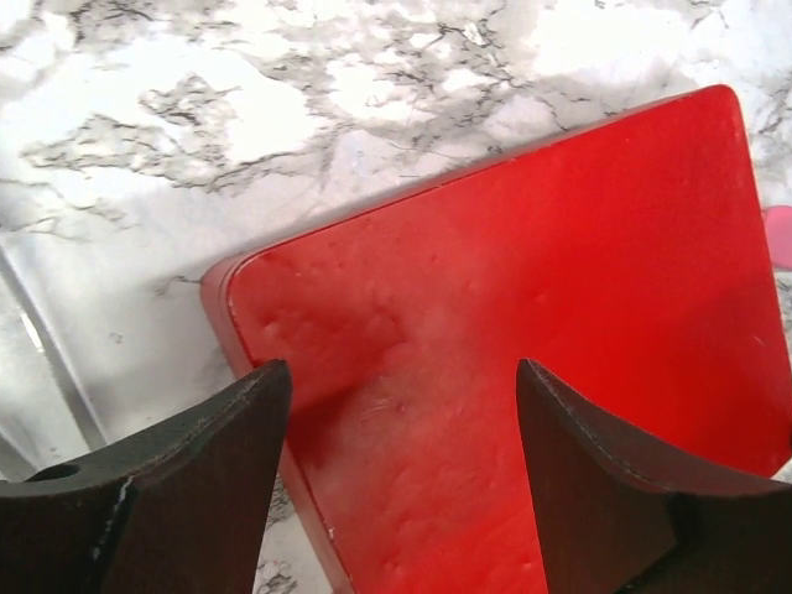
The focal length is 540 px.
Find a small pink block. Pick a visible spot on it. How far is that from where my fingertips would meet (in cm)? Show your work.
Where the fingertips would meet: pixel (400, 371), depth: about 14.9 cm
Small pink block: pixel (787, 222), depth: about 35.7 cm
Ahead = object depth - fingertip depth = 35.7 - 14.9 = 20.8 cm
Right of the fingertips: about 25.0 cm
Down from the fingertips: about -7.3 cm
Straight-line distance = sqrt(ahead^2 + right^2 + down^2) = sqrt(20.8^2 + 25.0^2 + (-7.3)^2) = 33.3 cm
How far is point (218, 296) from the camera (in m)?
0.159
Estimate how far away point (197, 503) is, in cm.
8.7
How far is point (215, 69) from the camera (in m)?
0.202
